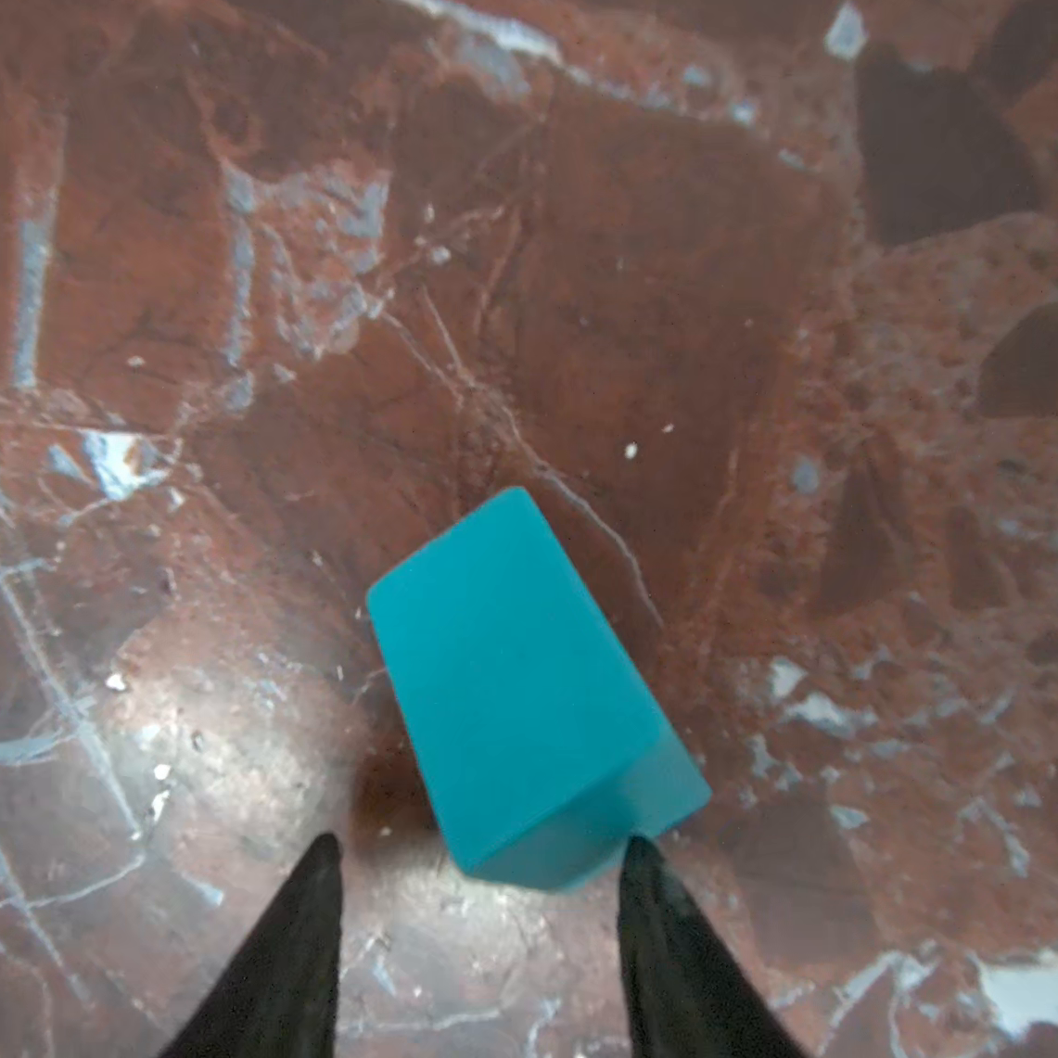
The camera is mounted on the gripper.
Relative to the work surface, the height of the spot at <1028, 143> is 0.000 meters.
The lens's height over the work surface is 0.096 meters.
